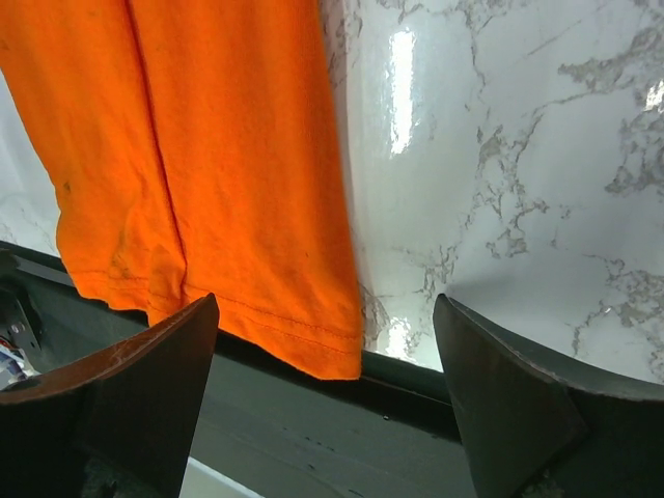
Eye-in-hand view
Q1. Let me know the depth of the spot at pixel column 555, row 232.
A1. 4.8 in.

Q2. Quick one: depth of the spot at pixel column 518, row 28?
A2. 4.2 in.

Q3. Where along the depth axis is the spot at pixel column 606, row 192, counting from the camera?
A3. 4.4 in.

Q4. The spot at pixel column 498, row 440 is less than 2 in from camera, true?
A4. No.

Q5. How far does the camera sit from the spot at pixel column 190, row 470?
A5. 12.7 in.

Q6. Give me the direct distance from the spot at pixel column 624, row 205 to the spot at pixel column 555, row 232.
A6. 0.7 in.

